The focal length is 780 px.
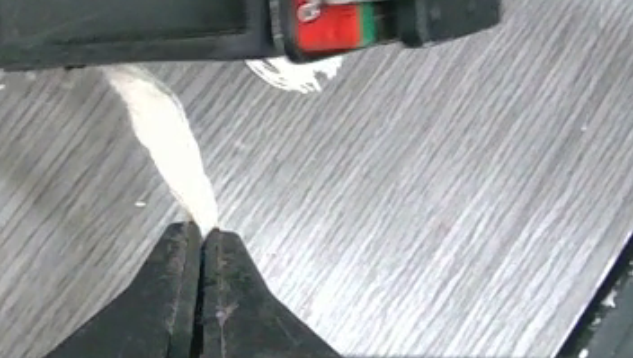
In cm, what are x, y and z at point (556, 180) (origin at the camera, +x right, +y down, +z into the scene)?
(7.1, 0.0, 24.4)

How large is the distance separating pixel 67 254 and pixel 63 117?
0.122 ft

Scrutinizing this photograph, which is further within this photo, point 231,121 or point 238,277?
point 231,121

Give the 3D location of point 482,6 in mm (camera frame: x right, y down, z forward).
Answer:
(26, -27, 127)

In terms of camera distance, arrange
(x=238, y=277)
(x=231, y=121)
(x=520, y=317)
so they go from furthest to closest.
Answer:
(x=520, y=317) → (x=231, y=121) → (x=238, y=277)

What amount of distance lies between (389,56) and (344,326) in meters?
0.079

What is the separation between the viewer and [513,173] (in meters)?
0.241

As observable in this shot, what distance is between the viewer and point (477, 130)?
0.782ft

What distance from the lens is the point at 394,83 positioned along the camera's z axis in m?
0.232

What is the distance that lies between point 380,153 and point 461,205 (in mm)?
29

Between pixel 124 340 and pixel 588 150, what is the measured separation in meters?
0.192

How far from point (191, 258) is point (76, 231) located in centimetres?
9.2

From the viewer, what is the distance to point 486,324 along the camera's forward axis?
0.773 ft

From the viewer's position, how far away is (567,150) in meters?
0.246

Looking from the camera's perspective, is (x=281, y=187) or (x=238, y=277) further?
(x=281, y=187)

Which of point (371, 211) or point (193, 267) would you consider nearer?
point (193, 267)

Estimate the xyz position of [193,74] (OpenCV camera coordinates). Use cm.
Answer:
(-3.5, -2.9, 21.6)

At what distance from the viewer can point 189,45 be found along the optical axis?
11.8 cm

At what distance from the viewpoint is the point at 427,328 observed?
231mm

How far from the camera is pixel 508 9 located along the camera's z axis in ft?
0.798

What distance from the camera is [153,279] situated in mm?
112

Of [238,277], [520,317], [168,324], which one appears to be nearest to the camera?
[168,324]

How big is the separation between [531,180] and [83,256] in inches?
5.24
